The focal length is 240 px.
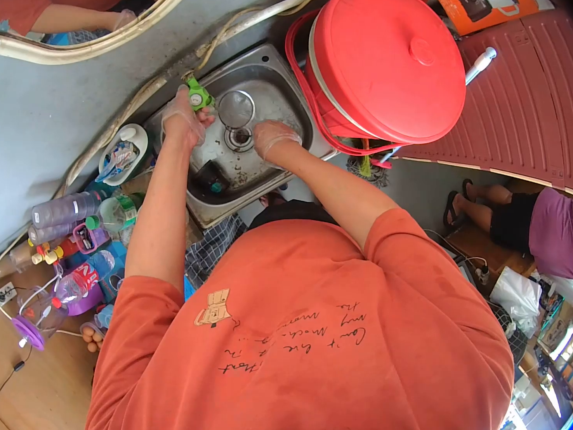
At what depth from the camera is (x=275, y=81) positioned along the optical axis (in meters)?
0.68

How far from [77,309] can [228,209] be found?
0.70m

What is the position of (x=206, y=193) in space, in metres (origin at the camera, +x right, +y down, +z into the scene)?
(-0.255, -0.069, 0.734)

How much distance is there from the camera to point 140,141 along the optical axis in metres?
0.54

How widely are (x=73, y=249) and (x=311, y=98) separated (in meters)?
0.90

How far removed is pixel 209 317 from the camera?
0.23 m

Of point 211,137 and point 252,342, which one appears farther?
point 211,137

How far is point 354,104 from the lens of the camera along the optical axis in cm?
39.8

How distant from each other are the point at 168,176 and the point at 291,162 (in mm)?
219

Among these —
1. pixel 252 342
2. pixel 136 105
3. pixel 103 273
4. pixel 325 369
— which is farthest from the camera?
pixel 103 273

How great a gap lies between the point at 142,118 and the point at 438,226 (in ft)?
6.13

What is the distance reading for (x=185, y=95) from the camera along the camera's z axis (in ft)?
1.21

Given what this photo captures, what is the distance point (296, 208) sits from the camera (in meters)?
0.55

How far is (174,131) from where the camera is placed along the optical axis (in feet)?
1.15

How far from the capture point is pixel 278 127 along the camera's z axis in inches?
18.59

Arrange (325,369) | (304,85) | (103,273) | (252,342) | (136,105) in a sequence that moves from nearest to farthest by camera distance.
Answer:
1. (325,369)
2. (252,342)
3. (136,105)
4. (304,85)
5. (103,273)

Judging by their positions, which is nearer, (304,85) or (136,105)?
(136,105)

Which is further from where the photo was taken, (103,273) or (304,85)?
(103,273)

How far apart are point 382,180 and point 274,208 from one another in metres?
1.08

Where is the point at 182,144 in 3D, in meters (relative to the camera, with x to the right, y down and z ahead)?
(-0.172, -0.120, 0.361)

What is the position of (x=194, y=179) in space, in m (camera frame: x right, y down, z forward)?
(-0.285, -0.113, 0.704)

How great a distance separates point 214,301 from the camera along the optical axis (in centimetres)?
25.0

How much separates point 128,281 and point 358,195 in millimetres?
374
